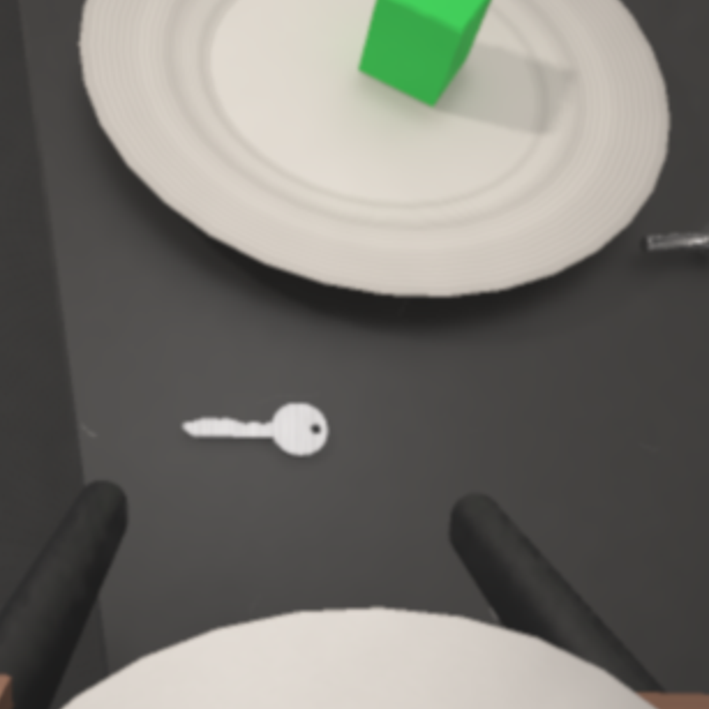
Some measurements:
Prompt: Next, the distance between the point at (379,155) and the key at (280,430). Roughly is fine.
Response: 13 centimetres

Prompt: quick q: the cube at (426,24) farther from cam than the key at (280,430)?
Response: yep

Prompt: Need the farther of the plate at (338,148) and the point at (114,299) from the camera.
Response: the plate at (338,148)

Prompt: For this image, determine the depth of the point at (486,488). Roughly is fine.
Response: 24 centimetres

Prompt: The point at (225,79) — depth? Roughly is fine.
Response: 30 centimetres

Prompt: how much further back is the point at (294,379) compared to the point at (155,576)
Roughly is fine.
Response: 4 centimetres

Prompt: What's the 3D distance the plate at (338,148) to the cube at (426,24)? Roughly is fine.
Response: 6 centimetres

